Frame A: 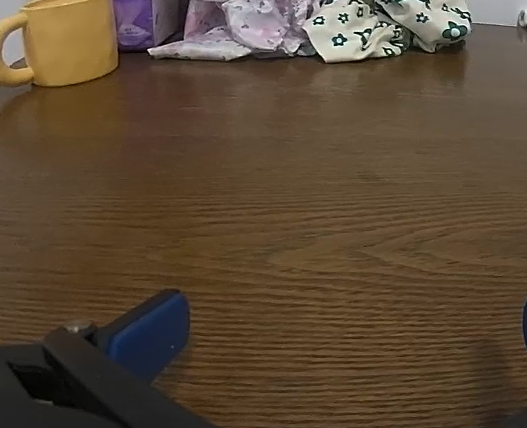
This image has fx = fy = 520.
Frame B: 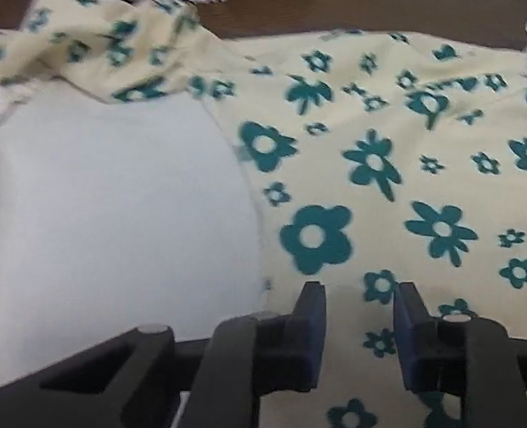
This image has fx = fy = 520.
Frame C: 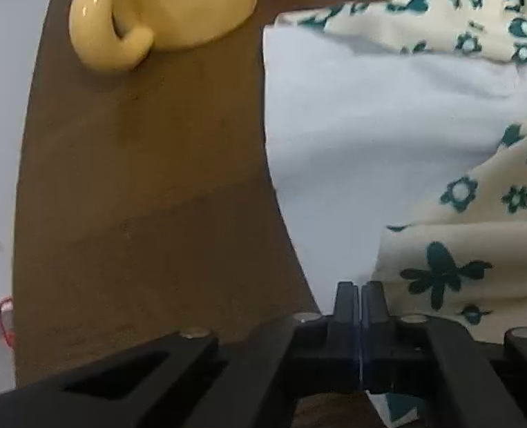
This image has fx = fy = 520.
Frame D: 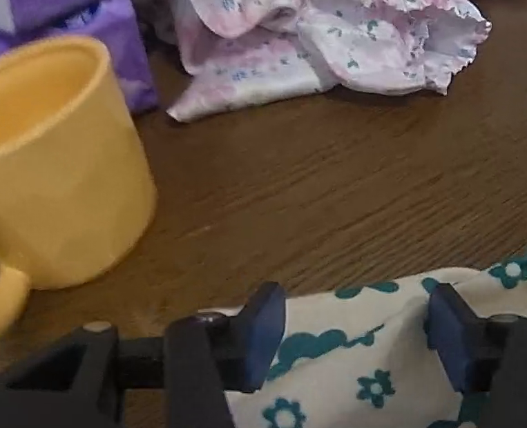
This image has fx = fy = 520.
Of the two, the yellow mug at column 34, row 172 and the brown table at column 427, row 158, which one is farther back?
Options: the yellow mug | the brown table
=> the brown table
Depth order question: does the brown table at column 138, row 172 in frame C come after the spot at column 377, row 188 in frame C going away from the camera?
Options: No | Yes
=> Yes
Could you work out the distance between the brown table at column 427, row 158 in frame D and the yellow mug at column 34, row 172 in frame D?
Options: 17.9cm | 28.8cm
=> 17.9cm
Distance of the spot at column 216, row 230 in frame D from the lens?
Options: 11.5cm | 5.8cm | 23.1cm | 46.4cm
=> 23.1cm
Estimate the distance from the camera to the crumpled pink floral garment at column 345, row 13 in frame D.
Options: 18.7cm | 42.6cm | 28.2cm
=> 28.2cm
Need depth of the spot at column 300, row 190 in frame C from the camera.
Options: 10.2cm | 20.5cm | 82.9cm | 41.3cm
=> 20.5cm
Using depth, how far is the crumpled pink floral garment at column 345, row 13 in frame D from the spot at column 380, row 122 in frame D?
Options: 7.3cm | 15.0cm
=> 7.3cm
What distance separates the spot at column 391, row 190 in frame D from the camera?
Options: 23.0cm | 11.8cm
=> 23.0cm
